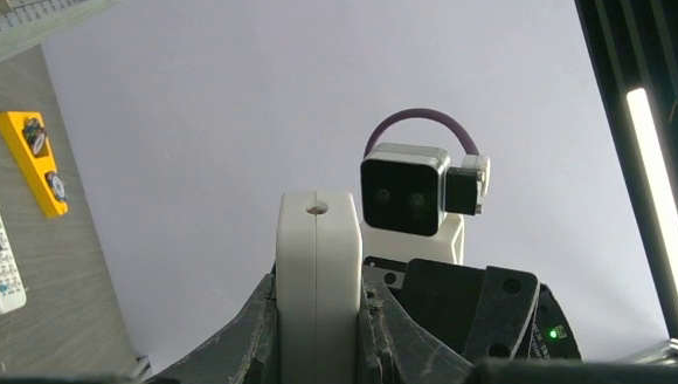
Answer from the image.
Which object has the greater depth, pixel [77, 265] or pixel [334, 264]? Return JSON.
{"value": "pixel [77, 265]"}
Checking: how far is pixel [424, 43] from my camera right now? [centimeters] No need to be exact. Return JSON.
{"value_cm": 90}
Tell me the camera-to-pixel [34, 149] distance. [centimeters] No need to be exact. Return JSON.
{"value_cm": 58}
